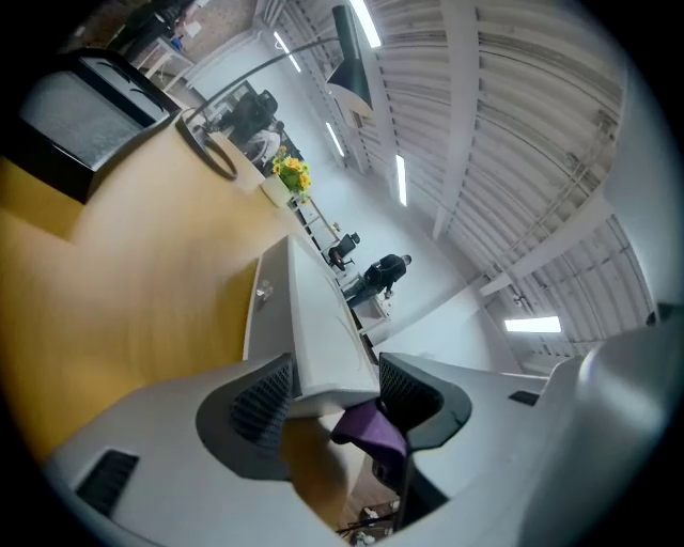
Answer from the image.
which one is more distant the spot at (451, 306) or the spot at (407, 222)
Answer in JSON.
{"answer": "spot at (407, 222)"}
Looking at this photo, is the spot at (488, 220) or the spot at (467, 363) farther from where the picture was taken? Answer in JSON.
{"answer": "spot at (467, 363)"}
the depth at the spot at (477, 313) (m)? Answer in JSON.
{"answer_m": 2.79}
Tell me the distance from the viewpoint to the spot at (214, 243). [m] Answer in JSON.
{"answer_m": 0.19}
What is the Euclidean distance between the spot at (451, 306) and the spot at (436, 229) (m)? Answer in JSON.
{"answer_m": 1.72}
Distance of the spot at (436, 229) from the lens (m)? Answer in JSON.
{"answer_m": 3.27}
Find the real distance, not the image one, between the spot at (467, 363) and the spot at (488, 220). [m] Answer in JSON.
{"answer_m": 2.85}
